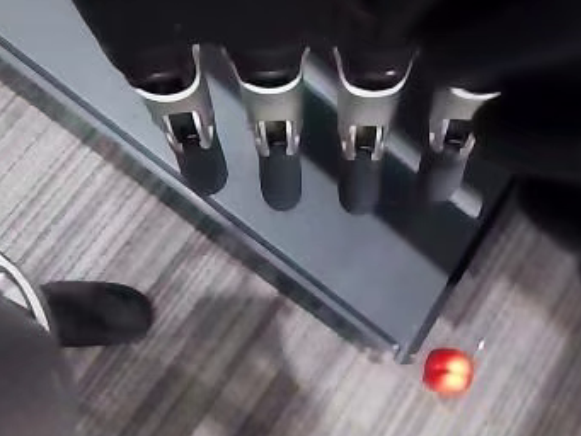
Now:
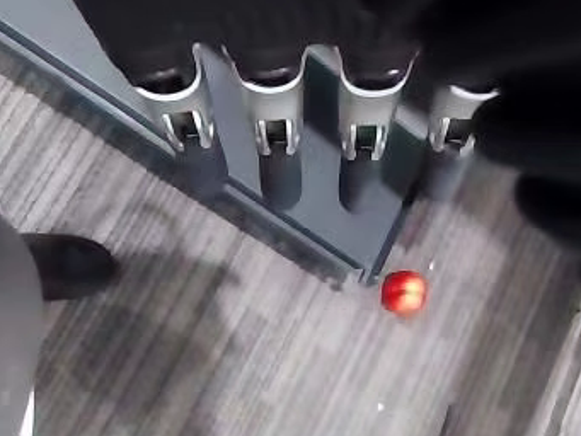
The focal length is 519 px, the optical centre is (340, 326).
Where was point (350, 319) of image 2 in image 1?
[387, 394]
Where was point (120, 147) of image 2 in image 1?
[171, 205]
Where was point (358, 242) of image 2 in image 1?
[396, 319]
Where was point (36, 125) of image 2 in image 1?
[96, 180]
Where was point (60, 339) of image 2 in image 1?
[89, 387]
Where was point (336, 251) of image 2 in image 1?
[371, 324]
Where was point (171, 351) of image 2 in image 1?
[195, 409]
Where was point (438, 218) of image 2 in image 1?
[491, 296]
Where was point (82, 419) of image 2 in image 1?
out of view
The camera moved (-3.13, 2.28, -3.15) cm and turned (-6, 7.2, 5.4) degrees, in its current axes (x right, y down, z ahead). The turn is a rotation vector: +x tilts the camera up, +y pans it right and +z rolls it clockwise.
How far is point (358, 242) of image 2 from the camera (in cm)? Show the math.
In image 1: (396, 319)
Lens distortion: small
With the camera's turn undone = (396, 319) rotated by (6, -7.2, -5.4) degrees = (327, 262)
Disparity in x = 327 - 358 = -31 px
Pixels from centre = 327 - 340 = -13 px
Depth = (focal length * move right - pixels from centre * move ahead) / disparity = (519 * (-3.13) - (-13) * (-3.15)) / (-31) = (-1624.47 - 40.95) / (-31) = -1665.42 / (-31) = 53.7 cm
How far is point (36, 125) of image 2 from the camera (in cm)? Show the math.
In image 1: (96, 180)
Lens distortion: small
With the camera's turn undone = (96, 180) rotated by (6, -7.2, -5.4) degrees = (-17, 136)
Disparity in x = -17 - 36 = -53 px
Pixels from centre = -17 - 340 = -357 px
Depth = (focal length * move right - pixels from centre * move ahead) / disparity = (519 * (-3.13) - (-357) * (-3.15)) / (-53) = (-1624.47 - 1124.55) / (-53) = -2749.02 / (-53) = 51.9 cm
